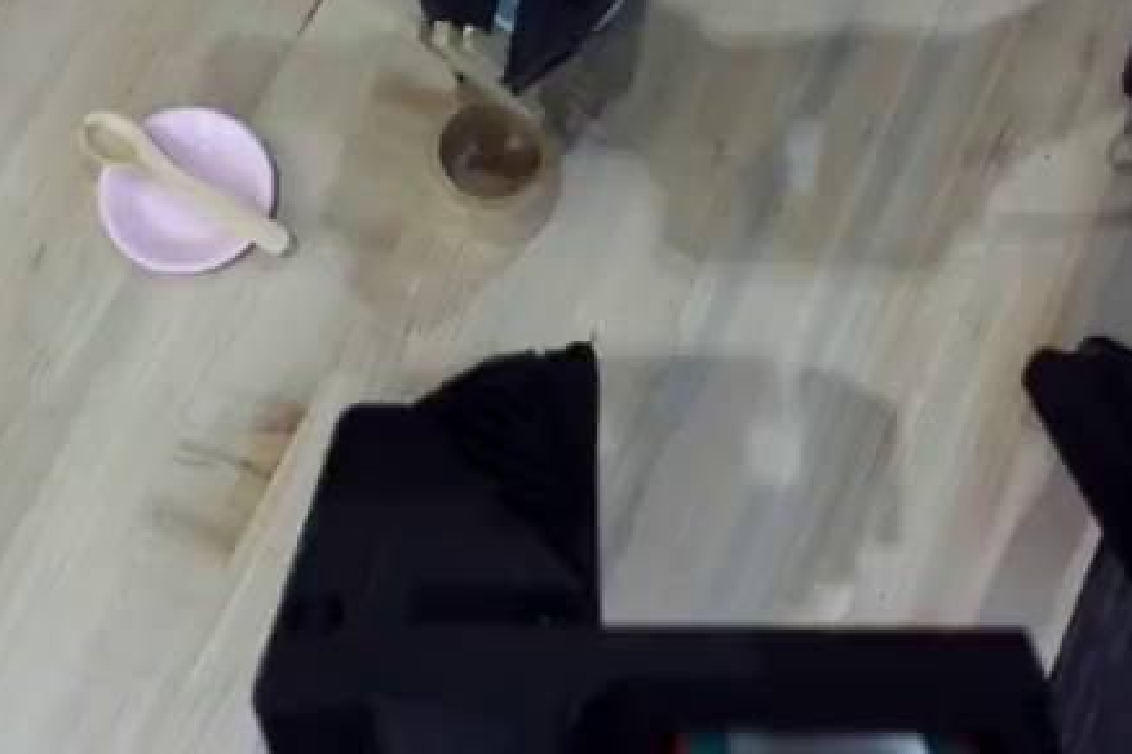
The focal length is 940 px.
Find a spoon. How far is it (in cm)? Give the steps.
Pixel: (117, 143)
Edge pixels: (82, 124), (294, 238)
Size in the image = √((294 - 82)² + (238 - 124)²) = 241 px
Actual size ≈ 11.5 cm
Depth = focal length · actual size / size in the image = 940 · 11.5 / 241 = 44.9 cm
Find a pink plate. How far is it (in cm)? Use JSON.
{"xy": [161, 233], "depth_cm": 43.7}
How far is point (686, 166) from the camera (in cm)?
45.9
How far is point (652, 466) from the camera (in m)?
0.435
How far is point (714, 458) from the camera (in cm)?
43.7
